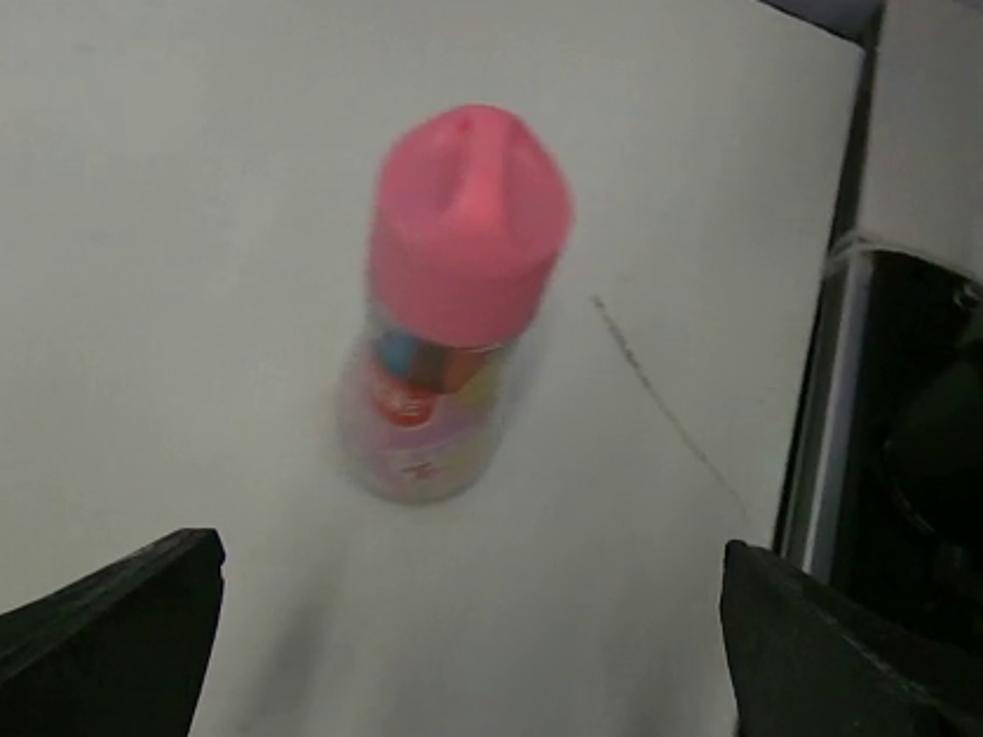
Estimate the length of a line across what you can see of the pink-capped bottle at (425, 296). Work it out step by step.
Real span: about 3.6 cm
Edges: (369, 278), (523, 329)
Apparent span = sqrt((523 - 369)^2 + (329 - 278)^2) = 162 px
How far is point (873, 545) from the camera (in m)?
0.307
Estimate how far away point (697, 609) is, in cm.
29.7
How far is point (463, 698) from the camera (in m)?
0.267
